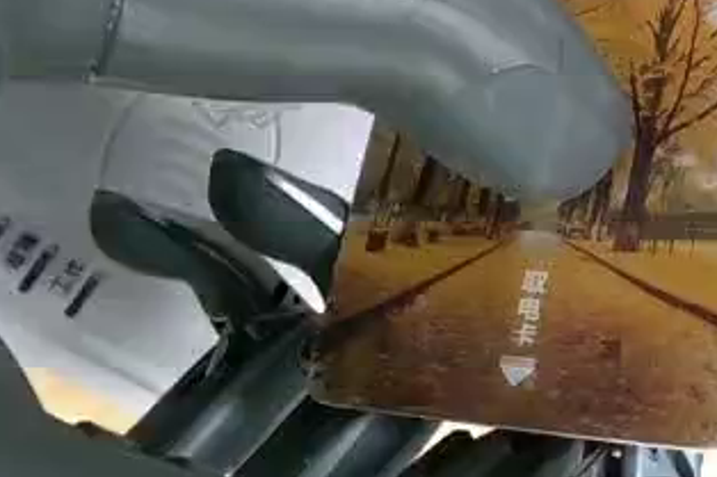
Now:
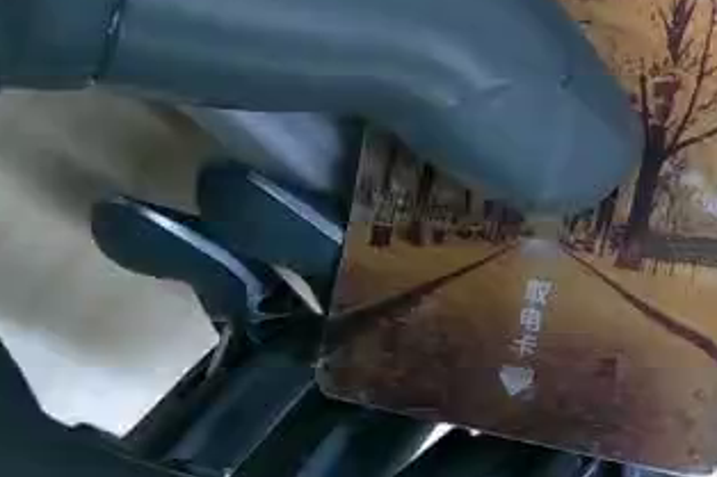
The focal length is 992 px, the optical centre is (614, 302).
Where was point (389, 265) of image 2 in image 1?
moved
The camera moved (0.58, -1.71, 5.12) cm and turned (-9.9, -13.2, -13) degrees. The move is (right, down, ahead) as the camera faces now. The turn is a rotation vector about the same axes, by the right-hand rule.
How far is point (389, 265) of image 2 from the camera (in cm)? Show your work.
Match in image 1: it moved, so can't triangulate
Depth by eye ≈ 13.1 cm
